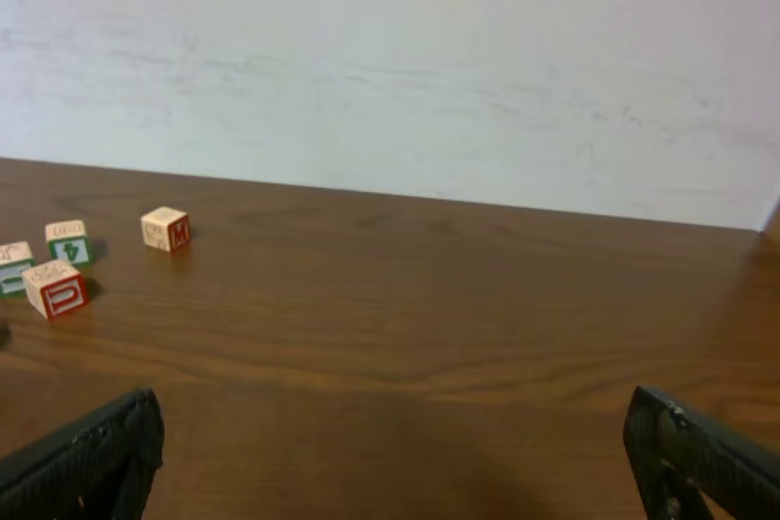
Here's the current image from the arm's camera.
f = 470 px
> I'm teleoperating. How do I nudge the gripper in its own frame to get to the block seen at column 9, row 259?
left: 297 mm, down: 81 mm and forward: 256 mm
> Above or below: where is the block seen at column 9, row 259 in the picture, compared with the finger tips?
above
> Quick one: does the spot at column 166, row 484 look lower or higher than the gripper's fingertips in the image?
lower
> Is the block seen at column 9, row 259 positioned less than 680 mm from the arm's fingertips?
yep
